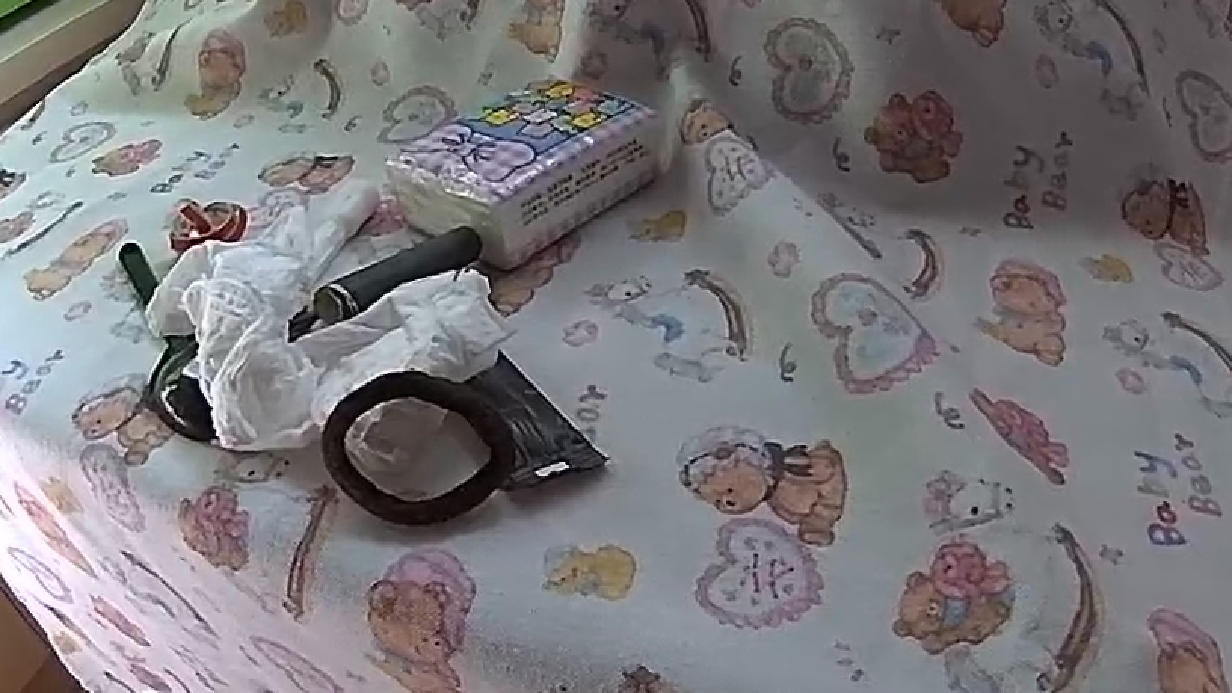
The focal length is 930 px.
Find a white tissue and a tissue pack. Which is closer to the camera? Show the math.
White tissue: at (269, 382), depth ~ 21.0 cm
Tissue pack: at (538, 157), depth ~ 25.8 cm
Compare the depths: 21.0 < 25.8
Closer to the camera: white tissue
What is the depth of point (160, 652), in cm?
32.2
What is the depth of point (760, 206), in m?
0.250
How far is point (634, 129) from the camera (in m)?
0.278
